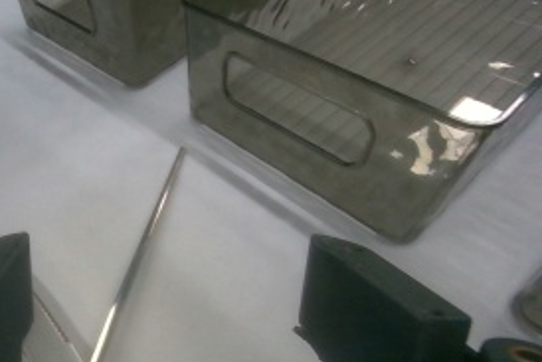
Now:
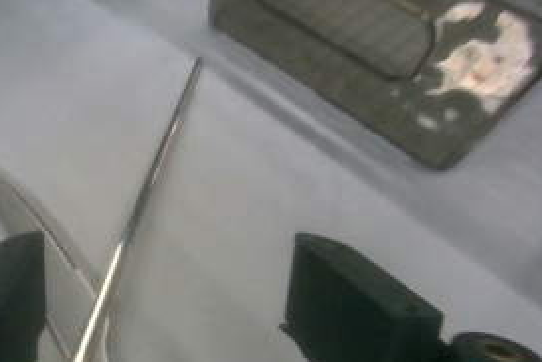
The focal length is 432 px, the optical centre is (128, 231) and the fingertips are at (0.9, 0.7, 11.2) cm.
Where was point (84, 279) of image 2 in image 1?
[75, 352]
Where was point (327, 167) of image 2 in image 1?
[300, 242]
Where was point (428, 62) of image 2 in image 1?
[374, 151]
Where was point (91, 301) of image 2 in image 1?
out of view
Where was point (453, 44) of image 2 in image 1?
[392, 137]
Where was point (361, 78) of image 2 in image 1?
[322, 163]
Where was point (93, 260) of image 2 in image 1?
[85, 332]
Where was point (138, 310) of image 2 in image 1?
out of view
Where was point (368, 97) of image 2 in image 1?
[331, 180]
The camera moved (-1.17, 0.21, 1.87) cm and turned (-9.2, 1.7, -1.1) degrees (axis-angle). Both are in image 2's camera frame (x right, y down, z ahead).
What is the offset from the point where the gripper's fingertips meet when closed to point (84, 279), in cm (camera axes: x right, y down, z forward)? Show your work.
Match in image 1: (75, 352)
Lens distortion: small
Without the rotation = (75, 352) rotated by (9.2, -1.7, 1.1) degrees = (62, 279)
Shift in x = 62 - 84 = -22 px
Pixels from centre = 62 - 128 = -66 px
Depth = (focal length * move right - pixels from centre * move ahead) / shift = (432 * (-1.17) - (-66) * 1.87) / (-22) = (-505.44 - (-123.42)) / (-22) = -382.02 / (-22) = 17.4 cm
Right of the camera = (x - centre x) * depth / focal length = (84 - 128) * 17.4 / 432 = -1.8 cm
Down from the camera = (y - centre y) * depth / focal length = (279 - 231) * 17.4 / 432 = 1.9 cm
Offset = (right, down, depth) - fingertips = (-1.8, 1.9, 17.4) - (0.9, 0.7, 11.2) = (-2.7, 1.2, 6.2) cm
If I closed now, would that point be between the fingertips? no
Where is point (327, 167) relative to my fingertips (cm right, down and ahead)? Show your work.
Match in image 1: (300, 242)
Lens distortion: small
Without the rotation = (300, 242) rotated by (9.2, -1.7, 1.1) degrees = (287, 176)
Shift in x = 287 - 327 = -40 px
Pixels from centre = 287 - 128 = 159 px
Depth = (focal length * move right - pixels from centre * move ahead) / shift = (432 * (-1.17) - 159 * 1.87) / (-40) = (-505.44 - 297.33) / (-40) = -802.77 / (-40) = 20.1 cm
Right of the camera = (x - centre x) * depth / focal length = (327 - 128) * 20.1 / 432 = 9.3 cm
Down from the camera = (y - centre y) * depth / focal length = (167 - 231) * 20.1 / 432 = -3.0 cm
Offset = (right, down, depth) - fingertips = (9.3, -3.0, 20.1) - (0.9, 0.7, 11.2) = (8.4, -3.7, 8.9) cm
If I closed now, would that point be between the fingertips? no
